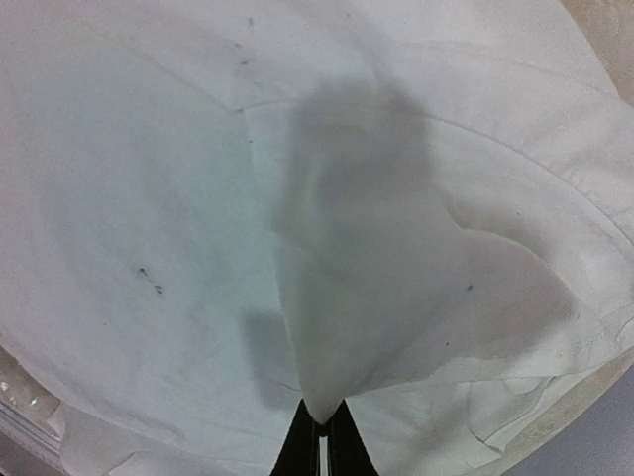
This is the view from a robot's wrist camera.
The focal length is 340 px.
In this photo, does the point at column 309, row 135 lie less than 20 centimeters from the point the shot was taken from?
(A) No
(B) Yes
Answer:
B
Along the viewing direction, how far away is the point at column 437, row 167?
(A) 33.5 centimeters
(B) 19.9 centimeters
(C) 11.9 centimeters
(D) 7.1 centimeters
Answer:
C
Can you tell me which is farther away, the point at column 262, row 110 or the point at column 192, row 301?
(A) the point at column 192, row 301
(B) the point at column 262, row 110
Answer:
A
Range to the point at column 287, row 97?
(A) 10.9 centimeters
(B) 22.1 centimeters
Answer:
A
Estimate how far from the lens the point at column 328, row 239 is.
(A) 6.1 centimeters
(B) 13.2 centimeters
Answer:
B
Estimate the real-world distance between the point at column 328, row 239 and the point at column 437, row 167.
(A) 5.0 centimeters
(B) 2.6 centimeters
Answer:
A
